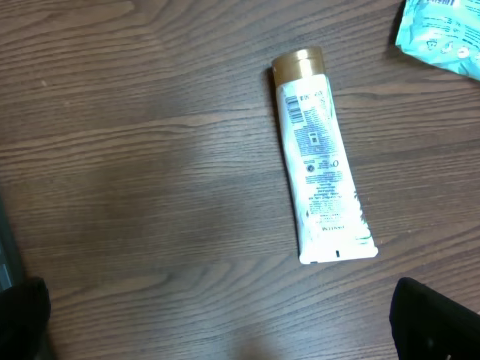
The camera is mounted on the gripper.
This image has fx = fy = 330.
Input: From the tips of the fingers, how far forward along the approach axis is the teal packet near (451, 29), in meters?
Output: 0.281 m
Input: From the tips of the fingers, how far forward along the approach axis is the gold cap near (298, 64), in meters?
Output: 0.239 m
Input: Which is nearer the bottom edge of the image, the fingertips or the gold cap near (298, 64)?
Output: the fingertips
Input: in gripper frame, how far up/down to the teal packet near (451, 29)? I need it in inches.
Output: up by 2.6 in
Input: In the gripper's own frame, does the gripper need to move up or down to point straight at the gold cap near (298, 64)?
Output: up
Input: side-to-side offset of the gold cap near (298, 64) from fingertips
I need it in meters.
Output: right by 0.076 m
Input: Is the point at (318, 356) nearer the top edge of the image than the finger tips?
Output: no
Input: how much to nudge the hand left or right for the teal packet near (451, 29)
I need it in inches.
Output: right by 9.2 in
